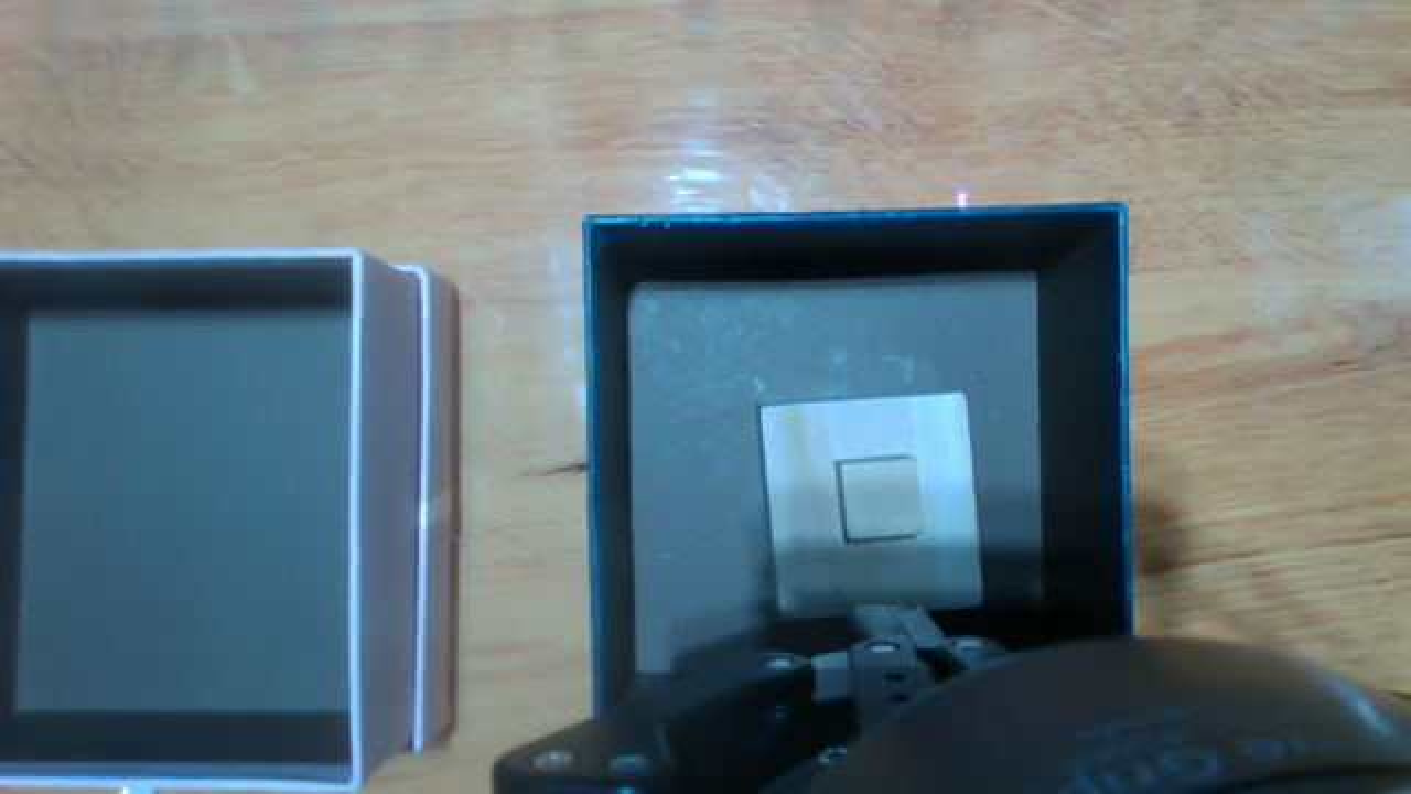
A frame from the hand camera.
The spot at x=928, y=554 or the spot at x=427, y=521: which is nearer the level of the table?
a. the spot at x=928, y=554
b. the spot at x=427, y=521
b
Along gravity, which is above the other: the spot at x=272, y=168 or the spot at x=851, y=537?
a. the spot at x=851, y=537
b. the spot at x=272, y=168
a
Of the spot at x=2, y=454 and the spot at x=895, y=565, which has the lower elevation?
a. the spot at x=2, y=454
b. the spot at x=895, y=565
a
